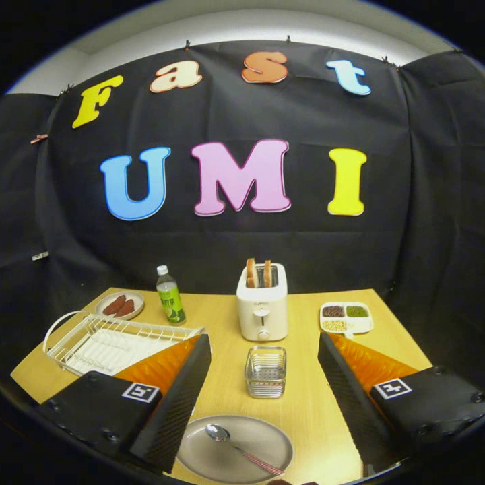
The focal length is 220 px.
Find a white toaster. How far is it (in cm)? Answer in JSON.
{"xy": [261, 300], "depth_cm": 48.9}
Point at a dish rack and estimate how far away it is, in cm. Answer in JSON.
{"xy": [108, 342], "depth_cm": 46.8}
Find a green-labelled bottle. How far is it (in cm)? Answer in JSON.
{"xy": [166, 285], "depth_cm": 57.3}
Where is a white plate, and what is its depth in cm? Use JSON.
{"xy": [133, 295], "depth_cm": 75.3}
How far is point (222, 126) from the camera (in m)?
0.665
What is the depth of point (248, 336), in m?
0.537
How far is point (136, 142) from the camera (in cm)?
65.9
